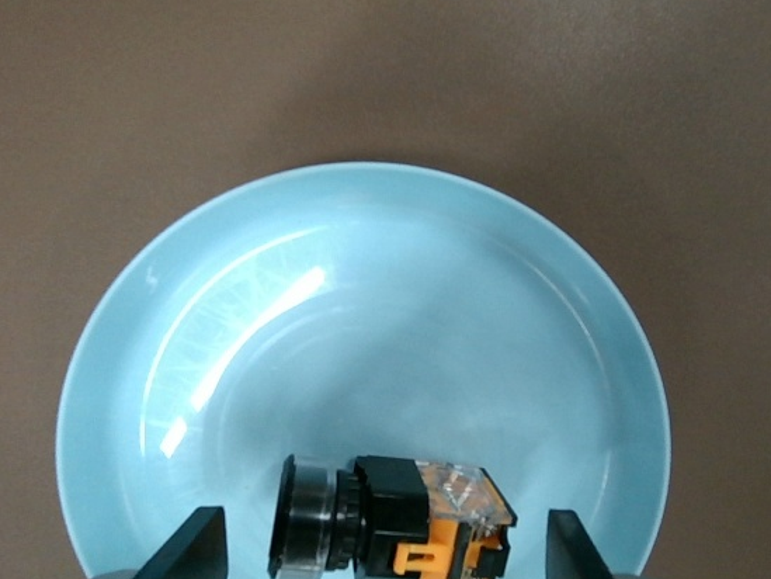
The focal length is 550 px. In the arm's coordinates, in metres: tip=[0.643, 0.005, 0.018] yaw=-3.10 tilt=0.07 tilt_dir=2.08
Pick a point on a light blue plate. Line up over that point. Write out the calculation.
Light blue plate: at (336, 312)
Going straight down, the gripper lands at: (385, 539)
Error right in the picture ≈ -0.013 m
Error up in the picture ≈ 0.069 m
Picture right, in the arm's axes = (cos(yaw), sin(yaw)) = (cos(-3.10), sin(-3.10)) = (-0.999, -0.042)
Picture up, in the arm's axes = (-sin(yaw), cos(yaw)) = (0.042, -0.999)
Move = error right × picture right + error up × picture up = -0.013 × (-0.999, -0.042) + 0.069 × (0.042, -0.999) = (0.016, -0.068) m
New position = tip + move = (0.643, 0.005) + (0.016, -0.068) = (0.659, -0.063) m
Distance to move = √(0.016² + (-0.068)²) = 0.070 m
Lined up before moving (within 0.02 m)? 0.070 ≥ 0.02, so no
